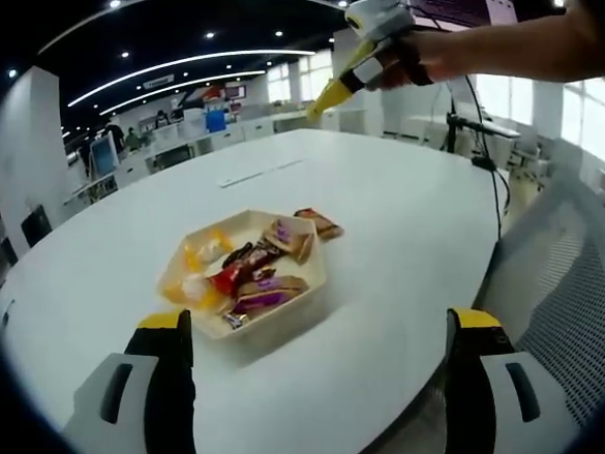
Please tell me the depth of the point at (460, 273) as seen from the camera.
Options: 323 mm | 152 mm | 222 mm
Answer:
222 mm
Checking: how far is the point at (163, 333) from my camera right now?
Options: 71 mm | 37 mm
Answer:
71 mm
Quick one: how much further out is the point at (168, 62) than the point at (231, 358)?
Options: 5984 mm | 2833 mm | 12639 mm | 1341 mm
Answer:
2833 mm
